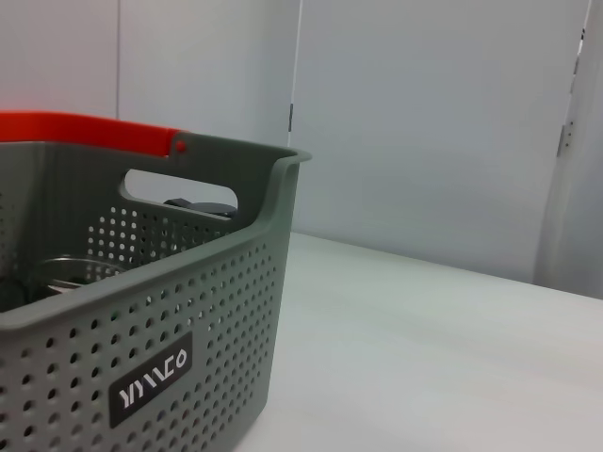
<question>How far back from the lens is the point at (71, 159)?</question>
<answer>Approx. 48.2 cm</answer>
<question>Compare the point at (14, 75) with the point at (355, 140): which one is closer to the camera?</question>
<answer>The point at (14, 75)</answer>
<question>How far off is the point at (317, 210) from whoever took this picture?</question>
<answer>Approx. 92.5 cm</answer>
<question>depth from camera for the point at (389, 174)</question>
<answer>Approx. 87.3 cm</answer>
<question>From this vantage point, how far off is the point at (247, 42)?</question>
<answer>Approx. 76.3 cm</answer>
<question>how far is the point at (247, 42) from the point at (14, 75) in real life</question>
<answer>Approx. 36.4 cm</answer>
